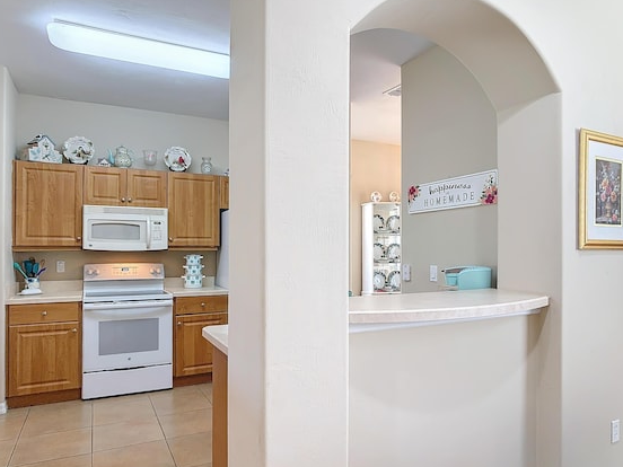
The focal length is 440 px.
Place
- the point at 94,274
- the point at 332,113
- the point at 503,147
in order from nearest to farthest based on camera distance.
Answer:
the point at 332,113 < the point at 503,147 < the point at 94,274

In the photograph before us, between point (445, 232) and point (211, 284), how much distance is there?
9.22ft

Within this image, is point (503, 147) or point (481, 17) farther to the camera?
point (503, 147)

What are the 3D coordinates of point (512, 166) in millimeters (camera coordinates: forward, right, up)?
(2251, 1029, 342)

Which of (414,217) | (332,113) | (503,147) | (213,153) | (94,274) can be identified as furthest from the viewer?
(213,153)

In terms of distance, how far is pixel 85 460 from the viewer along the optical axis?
263 centimetres

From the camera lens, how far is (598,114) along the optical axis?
220cm

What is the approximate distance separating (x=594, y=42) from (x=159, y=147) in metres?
3.86

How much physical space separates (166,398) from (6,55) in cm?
297

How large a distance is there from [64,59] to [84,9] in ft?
2.68

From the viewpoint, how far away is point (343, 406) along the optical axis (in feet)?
4.65

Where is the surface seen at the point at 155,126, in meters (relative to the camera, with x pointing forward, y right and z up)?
(4.61, -1.64, 1.11)

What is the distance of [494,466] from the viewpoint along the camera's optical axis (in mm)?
1944

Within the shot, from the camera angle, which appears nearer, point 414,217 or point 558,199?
point 558,199

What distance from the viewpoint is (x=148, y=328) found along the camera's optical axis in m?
3.97

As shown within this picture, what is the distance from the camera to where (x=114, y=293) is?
13.2 feet

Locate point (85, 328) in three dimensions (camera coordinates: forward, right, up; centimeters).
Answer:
(373, -194, -82)

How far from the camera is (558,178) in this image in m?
2.05

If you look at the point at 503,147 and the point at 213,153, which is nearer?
the point at 503,147

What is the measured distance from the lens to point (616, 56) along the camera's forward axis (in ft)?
7.50

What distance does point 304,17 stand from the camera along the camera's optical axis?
1.38 meters

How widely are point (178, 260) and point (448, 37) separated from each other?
3554 mm

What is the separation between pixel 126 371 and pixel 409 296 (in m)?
2.93
